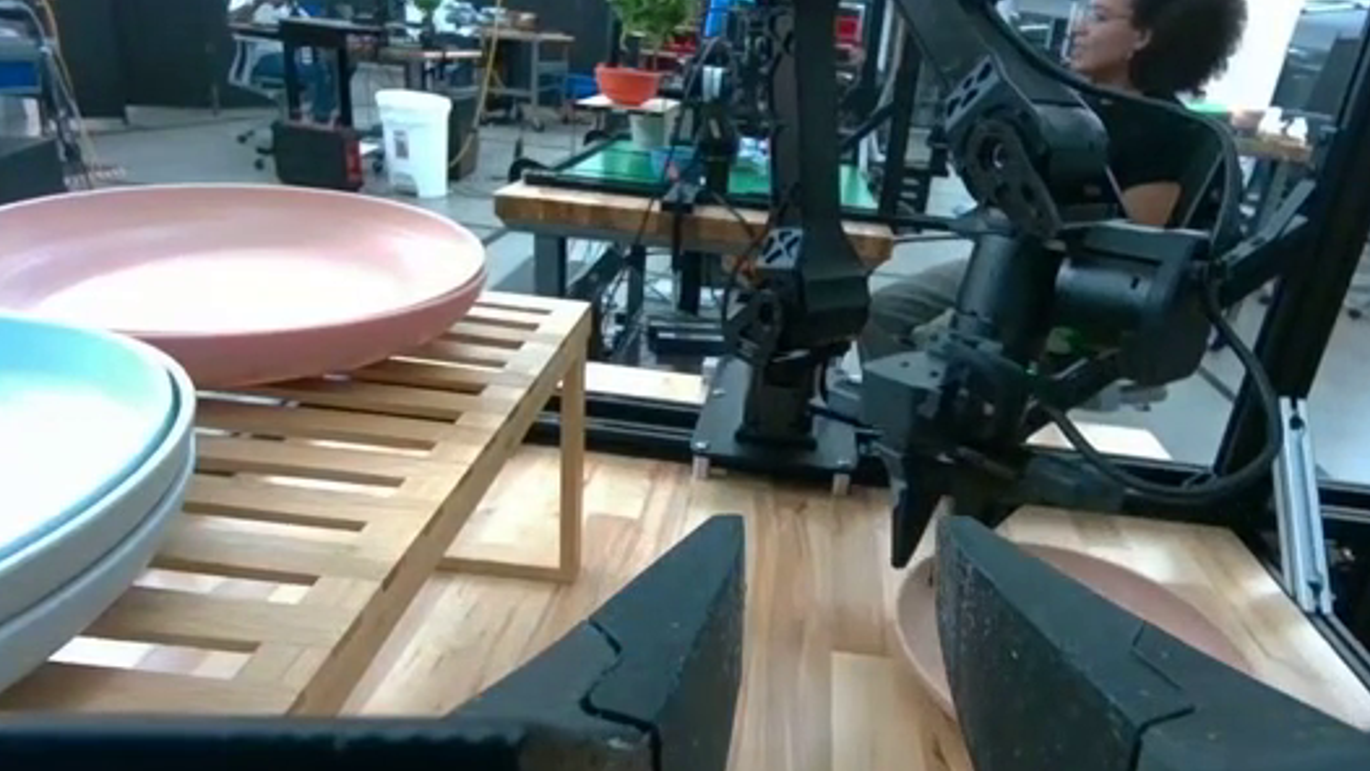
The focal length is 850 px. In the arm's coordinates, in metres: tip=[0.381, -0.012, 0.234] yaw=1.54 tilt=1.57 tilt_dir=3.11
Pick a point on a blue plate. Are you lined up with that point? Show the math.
Blue plate: at (53, 392)
Going straight down, the gripper lands: below the image
Error right in the image: about -0.207 m
Error up in the image: about 0.120 m
Image right, in the arm's axes = (cos(yaw), sin(yaw)) = (cos(1.54), sin(1.54)) = (0.031, 1.000)
Image up, in the arm's axes = (-sin(yaw), cos(yaw)) = (-1.000, 0.031)
Move = error right * image right + error up * image up = -0.207 * (0.031, 1.000) + 0.120 * (-1.000, 0.031) = (-0.126, -0.203) m
Target = tip + move = (0.381, -0.012) + (-0.126, -0.203) = (0.255, -0.215) m
Distance to move = sqrt((-0.126)^2 + (-0.203)^2) = 0.239 m
Lined up (within 0.02 m)? 0.239 >= 0.02, so no
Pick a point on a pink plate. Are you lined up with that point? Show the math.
Pink plate: at (285, 282)
Going straight down, the gripper lands: below the image
Error right in the image: about -0.222 m
Error up in the image: about 0.264 m
Image right, in the arm's axes = (cos(yaw), sin(yaw)) = (cos(1.54), sin(1.54)) = (0.031, 1.000)
Image up, in the arm's axes = (-sin(yaw), cos(yaw)) = (-1.000, 0.031)
Move = error right * image right + error up * image up = -0.222 * (0.031, 1.000) + 0.264 * (-1.000, 0.031) = (-0.271, -0.214) m
Target = tip + move = (0.381, -0.012) + (-0.271, -0.214) = (0.110, -0.226) m
Distance to move = sqrt((-0.271)^2 + (-0.214)^2) = 0.345 m
Lined up (within 0.02 m)? 0.345 >= 0.02, so no
